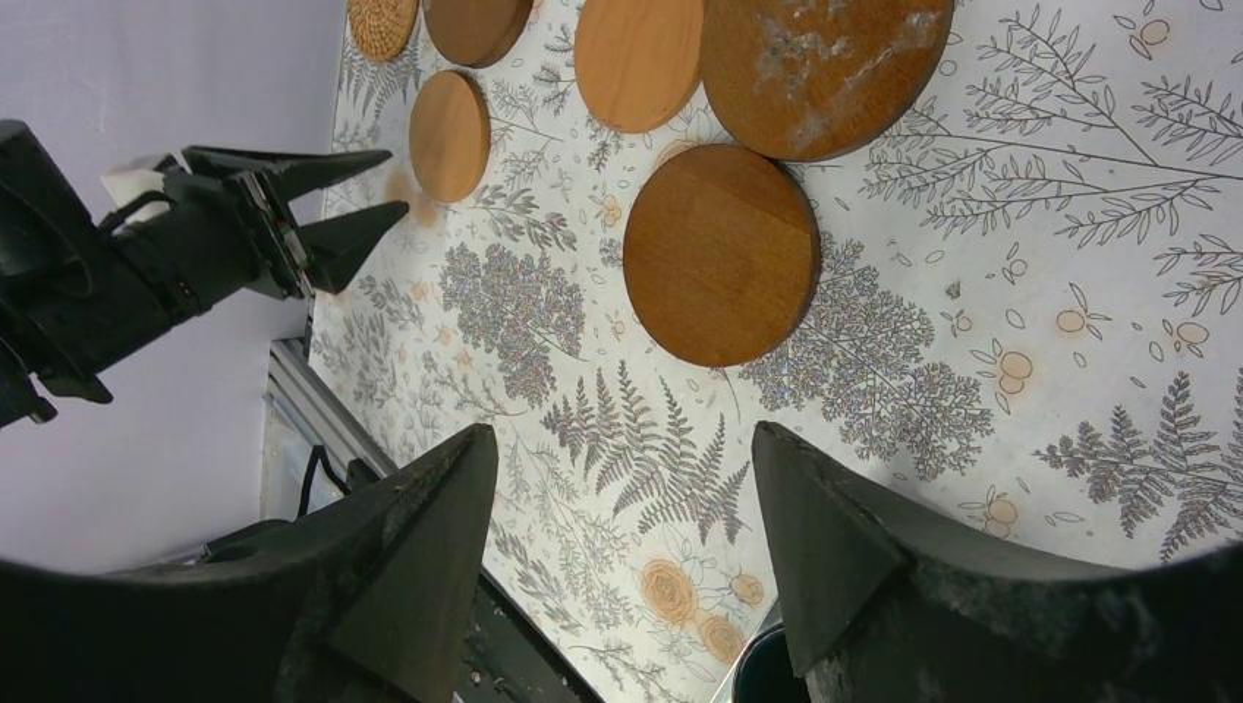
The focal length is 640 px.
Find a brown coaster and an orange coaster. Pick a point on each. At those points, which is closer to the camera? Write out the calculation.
Brown coaster: at (723, 235), depth: about 30.6 cm
Orange coaster: at (450, 131), depth: about 44.5 cm
Depths: 30.6 < 44.5
Closer to the camera: brown coaster
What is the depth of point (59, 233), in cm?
29.1
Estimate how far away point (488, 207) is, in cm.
43.6
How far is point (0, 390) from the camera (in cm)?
28.9
